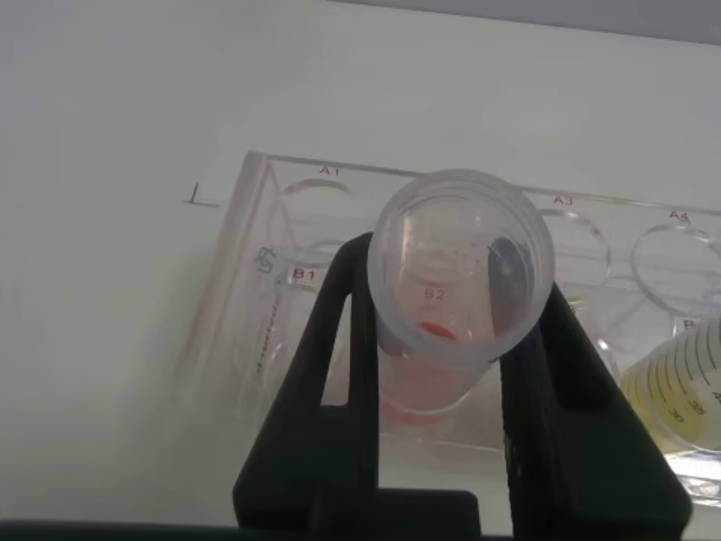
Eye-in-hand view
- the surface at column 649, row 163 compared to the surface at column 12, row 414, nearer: the surface at column 12, row 414
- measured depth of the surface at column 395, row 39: 28.9cm
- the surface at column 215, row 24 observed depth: 30.0cm
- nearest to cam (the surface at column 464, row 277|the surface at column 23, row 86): the surface at column 464, row 277
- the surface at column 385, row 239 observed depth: 9.6cm
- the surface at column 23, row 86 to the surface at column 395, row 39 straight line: 20.9cm
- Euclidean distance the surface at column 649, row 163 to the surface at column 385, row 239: 20.9cm
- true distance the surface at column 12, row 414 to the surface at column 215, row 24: 23.3cm
